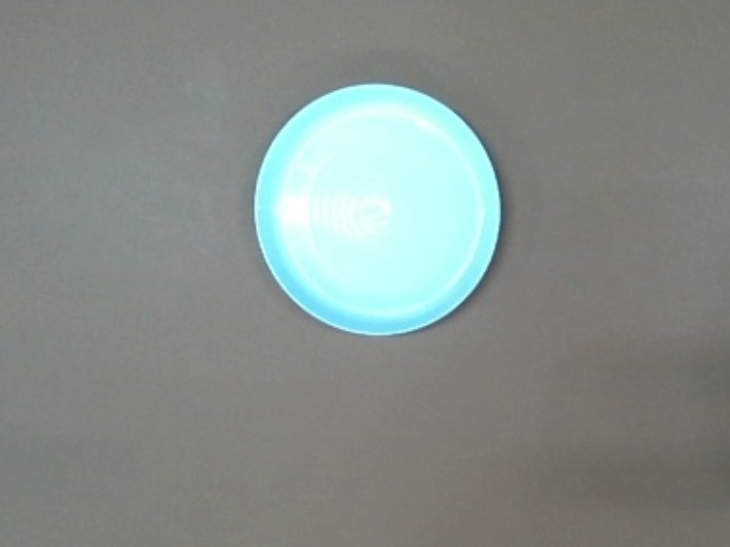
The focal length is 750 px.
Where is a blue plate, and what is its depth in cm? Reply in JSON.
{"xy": [380, 208], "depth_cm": 57.4}
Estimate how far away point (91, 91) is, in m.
0.565
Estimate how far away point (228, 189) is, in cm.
57.7
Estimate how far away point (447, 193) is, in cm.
57.1
